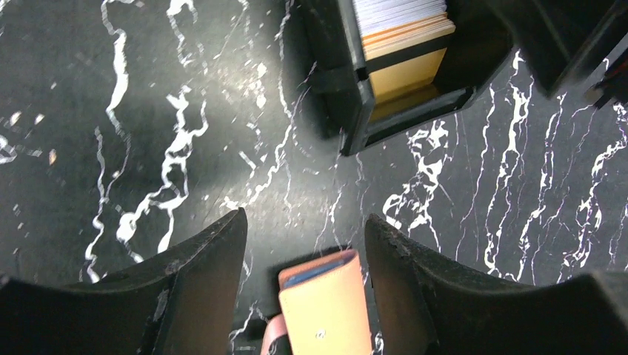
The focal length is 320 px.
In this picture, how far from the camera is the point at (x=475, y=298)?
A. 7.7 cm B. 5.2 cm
B
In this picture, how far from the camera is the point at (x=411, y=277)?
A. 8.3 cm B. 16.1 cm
A
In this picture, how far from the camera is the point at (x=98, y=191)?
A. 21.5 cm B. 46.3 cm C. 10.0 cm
A
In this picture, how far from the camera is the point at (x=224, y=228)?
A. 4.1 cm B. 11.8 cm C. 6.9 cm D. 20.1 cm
B
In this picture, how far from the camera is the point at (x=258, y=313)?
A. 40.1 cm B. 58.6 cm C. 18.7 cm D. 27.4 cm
D
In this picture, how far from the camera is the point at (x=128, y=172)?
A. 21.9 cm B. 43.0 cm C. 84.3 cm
A
